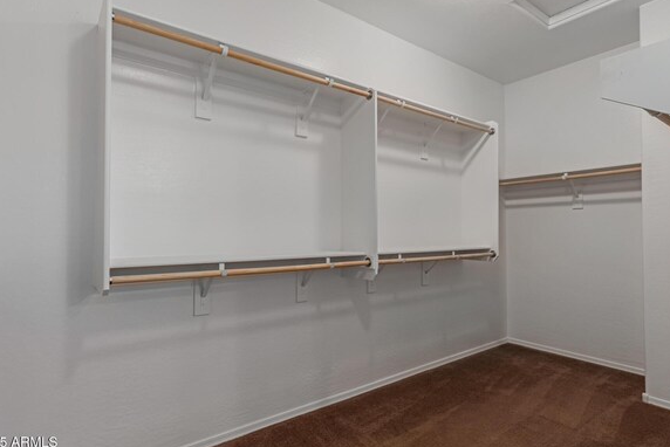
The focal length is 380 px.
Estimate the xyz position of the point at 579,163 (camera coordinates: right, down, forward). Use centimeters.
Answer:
(219, -54, 334)

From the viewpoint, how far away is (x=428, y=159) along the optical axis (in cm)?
316

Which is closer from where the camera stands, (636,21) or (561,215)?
(636,21)

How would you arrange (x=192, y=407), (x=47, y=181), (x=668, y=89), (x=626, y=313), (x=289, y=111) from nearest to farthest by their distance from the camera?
(x=668, y=89)
(x=47, y=181)
(x=192, y=407)
(x=289, y=111)
(x=626, y=313)

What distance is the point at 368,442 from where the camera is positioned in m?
2.08

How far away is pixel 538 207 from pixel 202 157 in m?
3.11

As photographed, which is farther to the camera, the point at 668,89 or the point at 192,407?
the point at 192,407

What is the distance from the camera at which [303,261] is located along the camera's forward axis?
2.16 metres

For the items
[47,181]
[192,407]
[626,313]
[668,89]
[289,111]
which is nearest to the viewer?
[668,89]

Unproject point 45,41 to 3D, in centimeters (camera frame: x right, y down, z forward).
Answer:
(-124, -78, 167)

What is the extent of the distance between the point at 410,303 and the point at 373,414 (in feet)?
3.00

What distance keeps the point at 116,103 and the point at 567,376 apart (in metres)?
3.54

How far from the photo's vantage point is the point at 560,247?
3.47m

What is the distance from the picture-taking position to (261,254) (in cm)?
217

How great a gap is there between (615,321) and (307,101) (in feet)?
9.98

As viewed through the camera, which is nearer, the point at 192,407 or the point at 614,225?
the point at 192,407

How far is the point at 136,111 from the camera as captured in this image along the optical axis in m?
1.88

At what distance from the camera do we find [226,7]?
2118mm

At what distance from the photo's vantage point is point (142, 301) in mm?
1880

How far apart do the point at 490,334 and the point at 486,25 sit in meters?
2.73

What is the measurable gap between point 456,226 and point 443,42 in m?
1.54

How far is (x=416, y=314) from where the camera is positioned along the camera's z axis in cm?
305

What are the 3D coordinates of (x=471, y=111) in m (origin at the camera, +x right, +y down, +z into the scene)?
(1.29, -1.06, 3.55)
